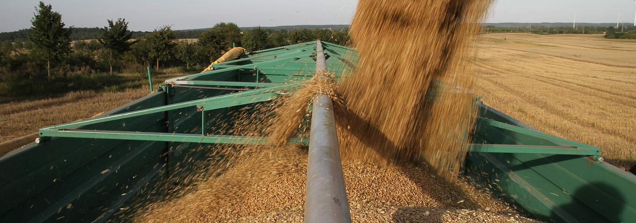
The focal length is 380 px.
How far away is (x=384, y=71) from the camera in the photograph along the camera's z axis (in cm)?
225

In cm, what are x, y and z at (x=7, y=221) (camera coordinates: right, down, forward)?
(-149, 53, 182)

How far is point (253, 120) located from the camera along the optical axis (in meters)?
3.06

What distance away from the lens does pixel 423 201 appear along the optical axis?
2.30 meters

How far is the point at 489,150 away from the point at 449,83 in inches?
18.4

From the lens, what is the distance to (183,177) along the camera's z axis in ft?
11.0

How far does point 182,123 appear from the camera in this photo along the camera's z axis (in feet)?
12.1

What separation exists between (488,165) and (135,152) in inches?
110

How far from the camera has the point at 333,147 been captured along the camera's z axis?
1137 millimetres

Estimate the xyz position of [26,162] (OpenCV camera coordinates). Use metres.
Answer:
(-1.46, 0.26, 1.90)

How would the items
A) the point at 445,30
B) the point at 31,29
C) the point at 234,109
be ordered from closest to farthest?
the point at 445,30 → the point at 234,109 → the point at 31,29

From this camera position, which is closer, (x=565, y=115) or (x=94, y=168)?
(x=94, y=168)

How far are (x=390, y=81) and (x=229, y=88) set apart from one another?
1933mm

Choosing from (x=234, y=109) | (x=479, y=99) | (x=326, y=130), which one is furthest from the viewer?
(x=234, y=109)

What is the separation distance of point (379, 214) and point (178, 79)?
2.55m

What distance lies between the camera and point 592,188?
2.05m

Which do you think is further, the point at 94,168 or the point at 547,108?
the point at 547,108

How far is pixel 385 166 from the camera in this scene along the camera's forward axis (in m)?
2.49

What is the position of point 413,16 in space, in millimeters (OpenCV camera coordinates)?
(551, -548, 2177)

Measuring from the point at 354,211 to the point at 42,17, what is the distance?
71.5 ft

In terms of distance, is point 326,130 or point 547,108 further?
point 547,108

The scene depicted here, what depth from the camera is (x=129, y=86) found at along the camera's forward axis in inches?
490

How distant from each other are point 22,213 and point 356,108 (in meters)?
1.84
